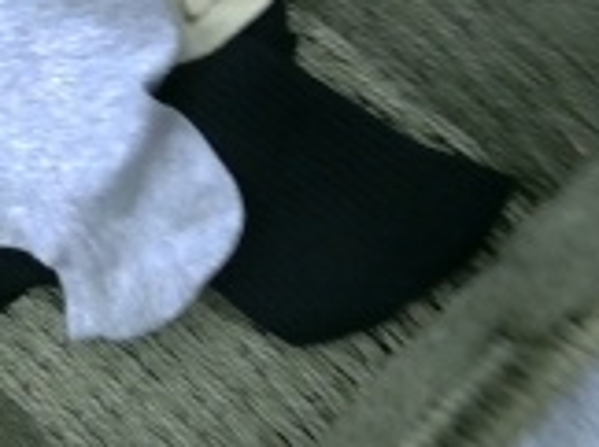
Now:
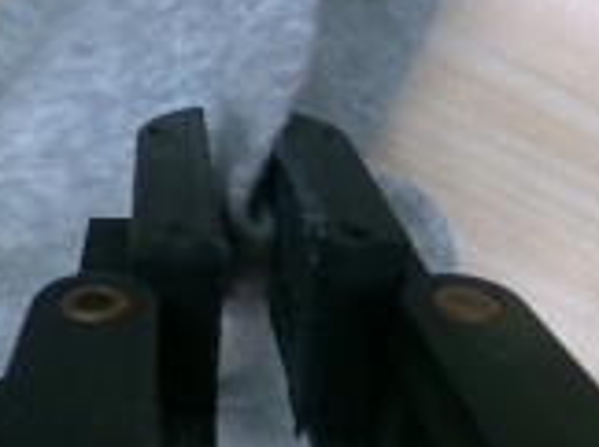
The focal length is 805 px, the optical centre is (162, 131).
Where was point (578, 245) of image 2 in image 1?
out of view
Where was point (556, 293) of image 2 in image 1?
out of view
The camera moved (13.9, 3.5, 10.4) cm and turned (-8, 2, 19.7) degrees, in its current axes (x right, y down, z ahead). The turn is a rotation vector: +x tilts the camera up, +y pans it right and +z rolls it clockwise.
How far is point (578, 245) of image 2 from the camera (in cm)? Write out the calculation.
Same point in image 1: out of view, so can't triangulate
Depth ≈ 14.3 cm
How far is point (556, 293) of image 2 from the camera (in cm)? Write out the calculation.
Same point in image 1: out of view, so can't triangulate
Depth ≈ 14.4 cm
